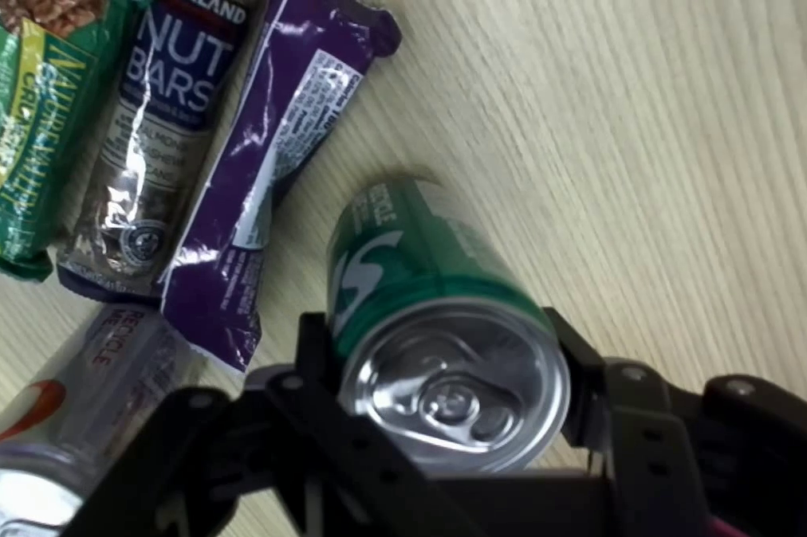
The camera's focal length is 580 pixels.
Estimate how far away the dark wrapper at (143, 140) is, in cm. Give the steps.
True size ~ 3.4 cm
Edges: (107, 128), (204, 160)
Apparent size = sqrt((204 - 107)**2 + (160 - 128)**2) = 102 px
Depth = focal length * true size / apparent size = 580 * 3.4 / 102 = 19.3 cm
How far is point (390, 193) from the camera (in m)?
0.198
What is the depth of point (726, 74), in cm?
20.4
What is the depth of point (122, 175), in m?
0.205
